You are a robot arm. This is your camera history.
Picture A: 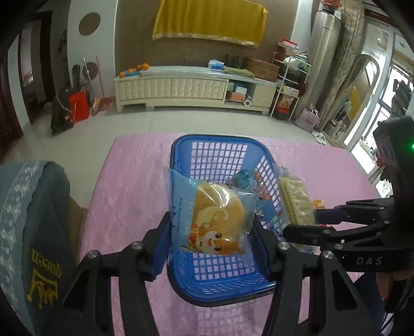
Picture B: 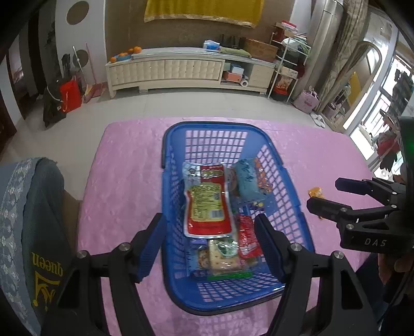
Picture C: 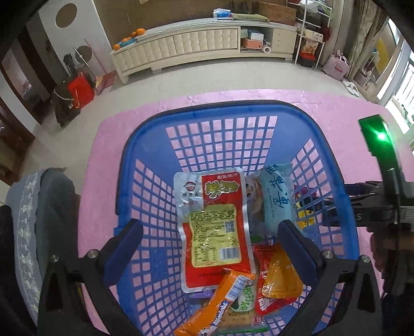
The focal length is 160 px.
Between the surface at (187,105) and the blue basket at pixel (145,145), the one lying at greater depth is the surface at (187,105).
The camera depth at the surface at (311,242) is 0.075 m.
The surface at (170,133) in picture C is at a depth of 0.157 m.
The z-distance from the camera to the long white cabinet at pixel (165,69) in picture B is 1.200 m.
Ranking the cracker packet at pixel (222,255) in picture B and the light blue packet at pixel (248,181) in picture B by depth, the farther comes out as the light blue packet.
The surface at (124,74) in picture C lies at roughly 1.105 m from the camera.
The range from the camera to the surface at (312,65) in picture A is 1.266 m.
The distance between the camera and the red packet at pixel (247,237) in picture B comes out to 0.242 m.
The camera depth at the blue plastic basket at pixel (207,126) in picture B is 0.258 m.
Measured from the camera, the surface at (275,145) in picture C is 0.170 m away.
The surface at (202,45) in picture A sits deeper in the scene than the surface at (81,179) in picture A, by 0.496 m.
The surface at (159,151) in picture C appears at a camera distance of 0.155 m.
